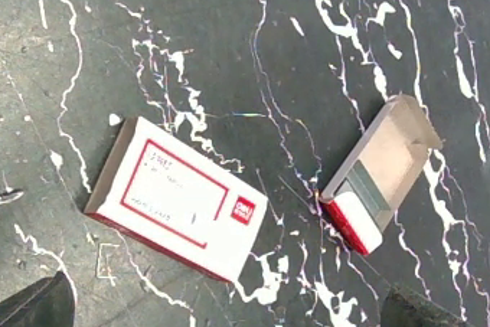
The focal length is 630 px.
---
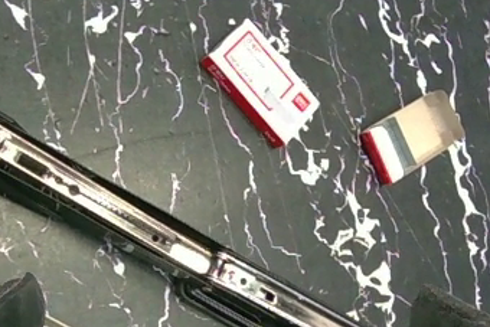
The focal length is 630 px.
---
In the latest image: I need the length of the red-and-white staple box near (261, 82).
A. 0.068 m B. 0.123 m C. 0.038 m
A
